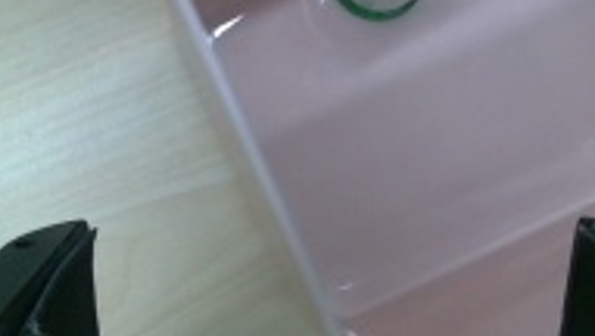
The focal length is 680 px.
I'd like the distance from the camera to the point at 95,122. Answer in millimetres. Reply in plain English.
Maybe 259 mm.
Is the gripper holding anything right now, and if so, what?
No, nothing
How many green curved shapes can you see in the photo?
One
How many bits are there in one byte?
Eight bits
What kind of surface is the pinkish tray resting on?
A light wood-grain surface
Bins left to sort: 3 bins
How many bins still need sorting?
3 bins
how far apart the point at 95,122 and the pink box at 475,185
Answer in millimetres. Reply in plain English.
Looks like 154 mm.
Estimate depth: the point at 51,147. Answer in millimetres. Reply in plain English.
Close to 256 mm.
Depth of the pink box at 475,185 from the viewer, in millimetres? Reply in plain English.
Its depth is about 280 mm.
